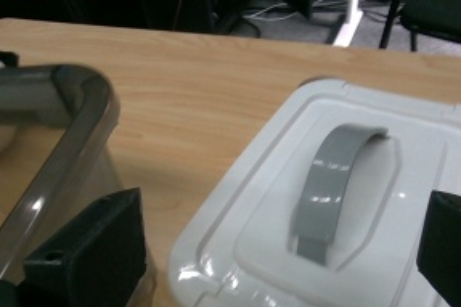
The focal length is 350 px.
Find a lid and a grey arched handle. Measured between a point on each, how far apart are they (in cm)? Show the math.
Lid: at (296, 277), depth ~ 19.9 cm
Grey arched handle: at (322, 198), depth ~ 20.2 cm
Offset across the image ~ 4.7 cm
Depth offset = 20.2 - 19.9 = 0.3 cm
Straight-line distance = sqrt(offset across the image**2 + depth offset**2) = sqrt(4.7**2 + 0.3**2) = 4.7 cm
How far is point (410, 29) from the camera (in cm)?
83.4
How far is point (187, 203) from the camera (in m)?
0.26
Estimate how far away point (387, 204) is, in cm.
22.8
